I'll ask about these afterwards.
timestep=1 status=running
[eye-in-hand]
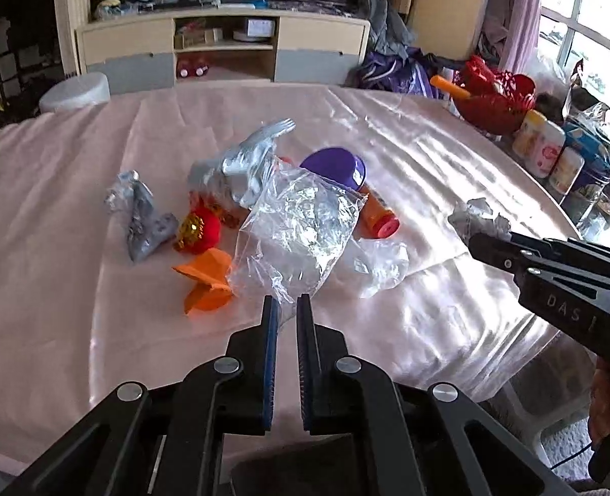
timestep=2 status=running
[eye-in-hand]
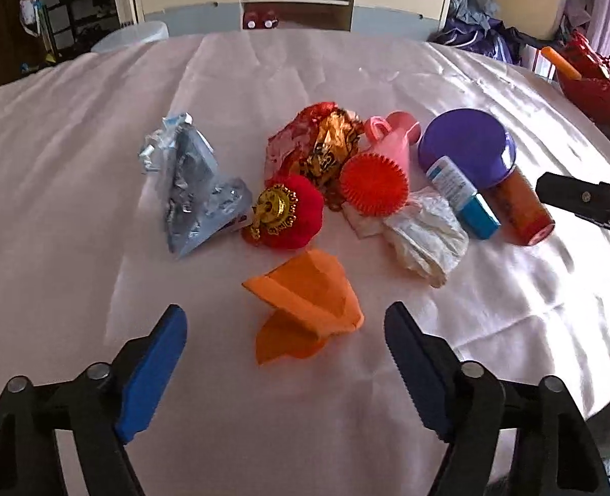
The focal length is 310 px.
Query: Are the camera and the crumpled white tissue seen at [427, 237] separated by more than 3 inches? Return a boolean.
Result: True
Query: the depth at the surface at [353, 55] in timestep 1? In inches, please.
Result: Approx. 56.2 inches
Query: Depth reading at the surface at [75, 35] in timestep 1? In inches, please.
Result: Approx. 35.2 inches
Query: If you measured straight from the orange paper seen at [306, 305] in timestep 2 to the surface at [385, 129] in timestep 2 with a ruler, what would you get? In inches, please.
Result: Approx. 5.0 inches
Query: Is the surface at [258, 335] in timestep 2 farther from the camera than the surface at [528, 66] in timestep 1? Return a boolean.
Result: False
